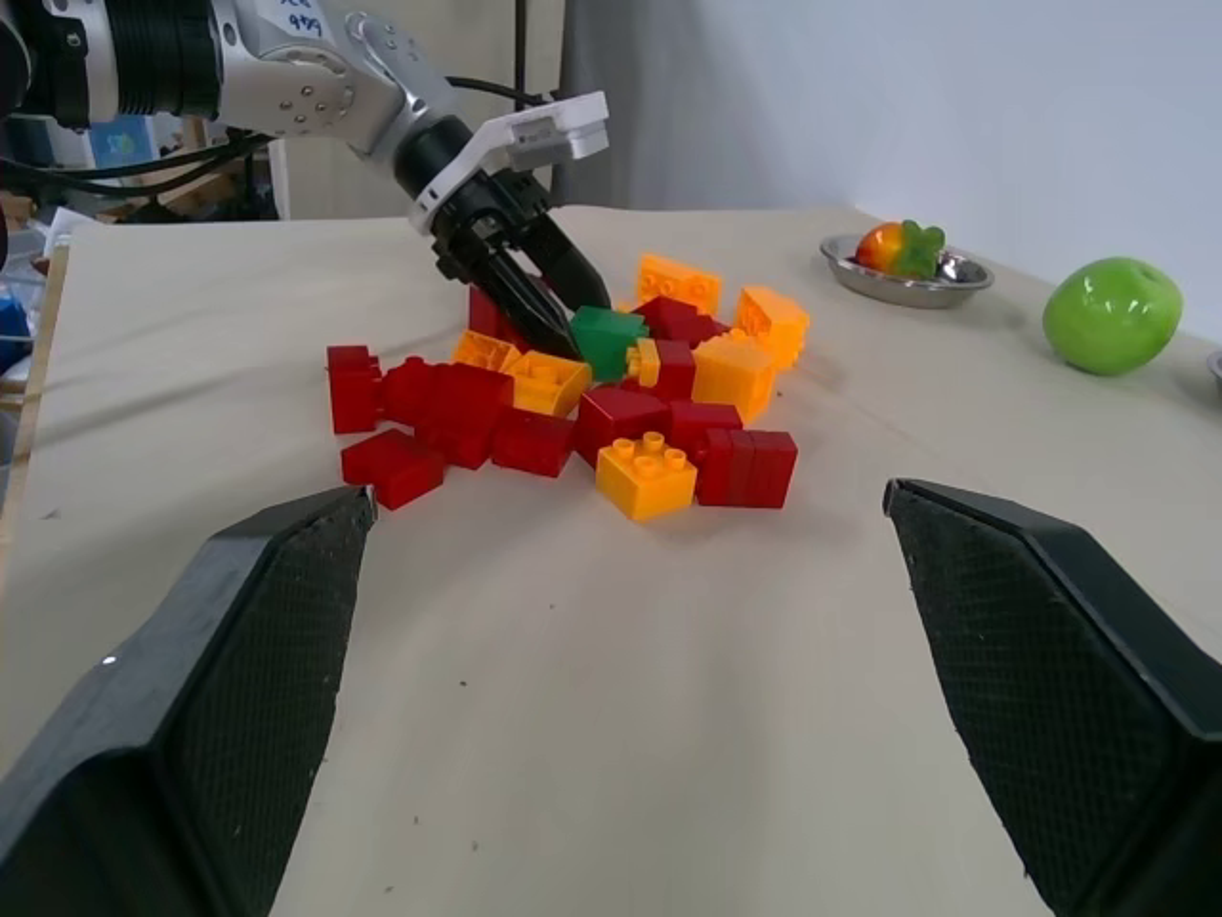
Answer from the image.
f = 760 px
Adding atmospheric haze in post, where far objects fade toward gray, which of the block @ (646, 476) or the yellow brick @ (663, 277) would keep more of its original color? -> the block
Calling sorted(objects, key=lambda o: o.y) on pixel coordinates with y pointing down, which is last, the yellow brick @ (663, 277) or the block @ (646, 476)? -> the block
Would the yellow brick @ (663, 277) need a longer hook than the block @ (646, 476) to pull it in to the camera? -> yes
